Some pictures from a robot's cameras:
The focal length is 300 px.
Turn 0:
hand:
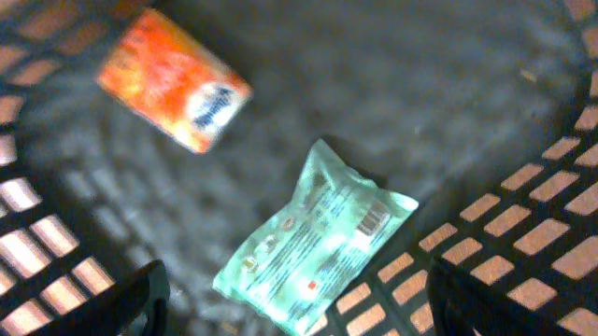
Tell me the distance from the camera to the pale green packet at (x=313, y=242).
~20.0 cm.
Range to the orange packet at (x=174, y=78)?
~17.4 cm.
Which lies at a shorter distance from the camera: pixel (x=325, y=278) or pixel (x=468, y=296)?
Pixel (x=468, y=296).
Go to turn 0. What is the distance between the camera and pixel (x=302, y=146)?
~21.6 cm.
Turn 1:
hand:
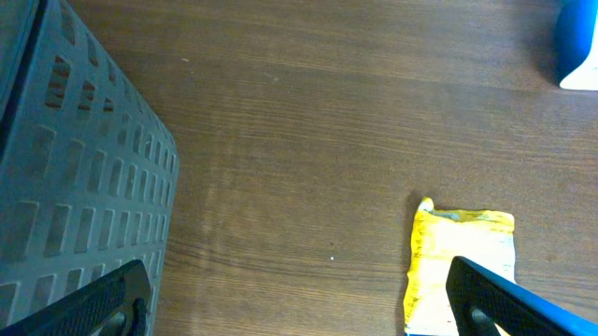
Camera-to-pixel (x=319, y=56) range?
~41.8 cm.
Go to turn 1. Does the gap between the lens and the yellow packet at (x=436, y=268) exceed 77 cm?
No.
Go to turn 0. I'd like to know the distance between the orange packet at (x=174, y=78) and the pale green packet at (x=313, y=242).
~13.1 cm.
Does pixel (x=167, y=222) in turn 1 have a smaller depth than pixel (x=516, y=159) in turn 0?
No.
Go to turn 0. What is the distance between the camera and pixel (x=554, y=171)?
~19.6 cm.
